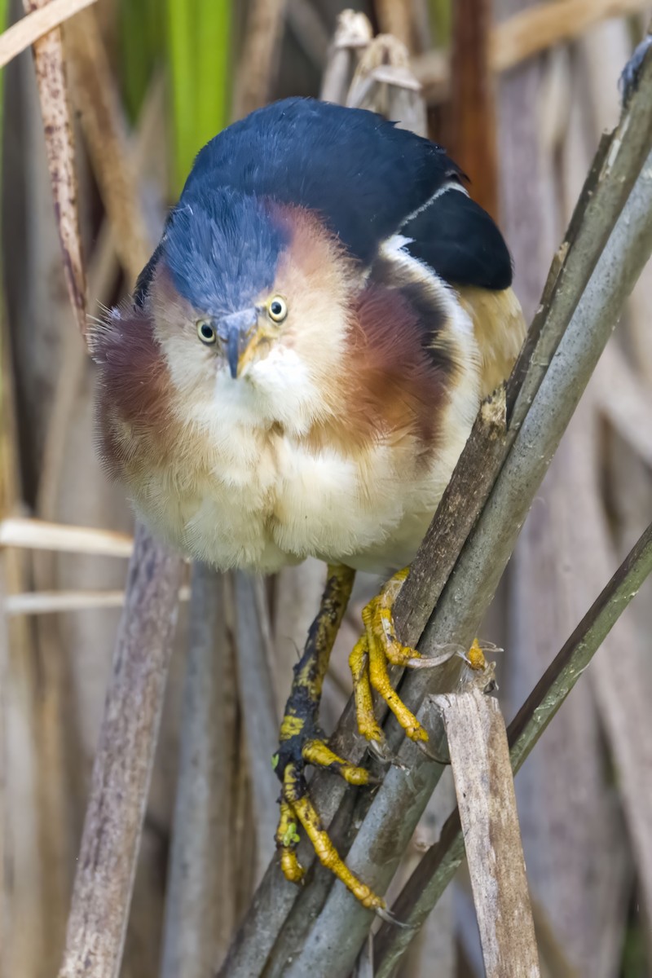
From the lens, the bird at (x=307, y=385) is about 41.7 cm away.
The physical width of the bird at (x=307, y=385) comes out to 10.1 cm.
